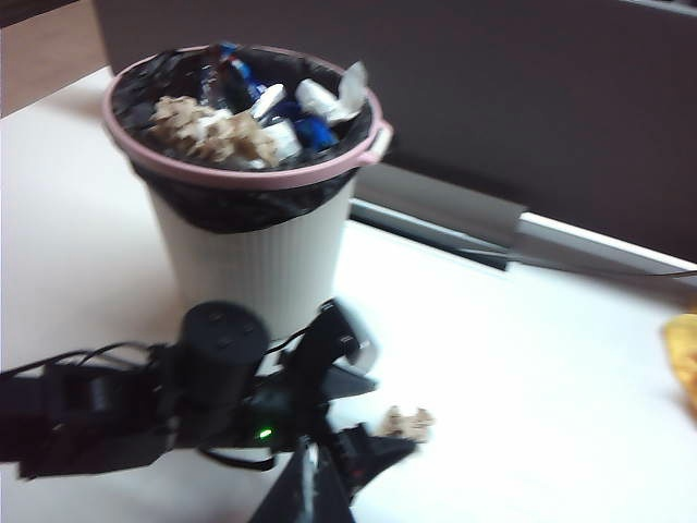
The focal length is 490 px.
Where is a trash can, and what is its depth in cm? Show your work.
Pixel: (253, 236)
Endpoints: (111, 135), (344, 223)
Apparent span = √((344 - 111)² + (223 - 135)²) = 249 px
Actual span ≈ 22.4 cm
Distance = focal length · actual span / apparent span = 490 · 22.4 / 249 = 44.1 cm
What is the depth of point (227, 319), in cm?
33.7
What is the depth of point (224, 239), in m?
0.445
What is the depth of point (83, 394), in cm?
30.6
